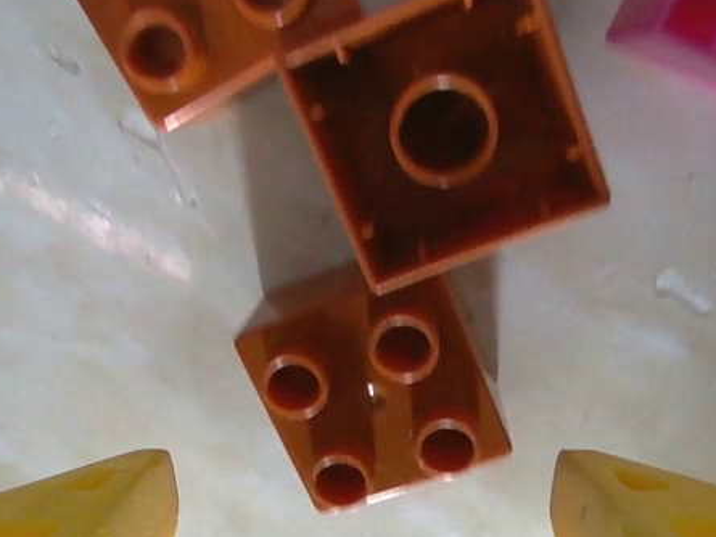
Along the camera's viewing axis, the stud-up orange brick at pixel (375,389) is 9.1 cm out.
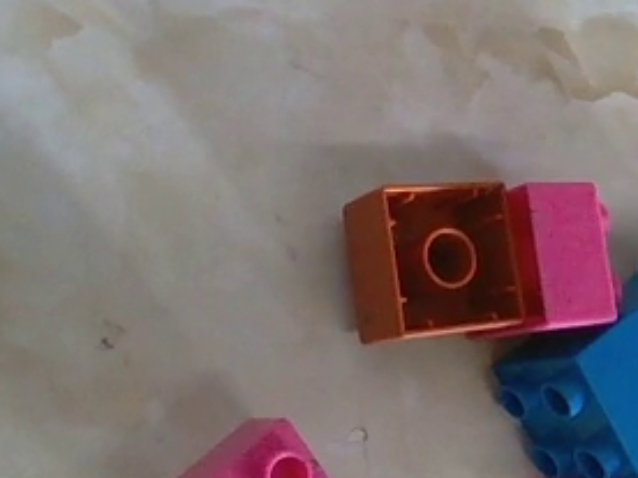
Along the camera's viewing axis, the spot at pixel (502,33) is 23.8 cm out.
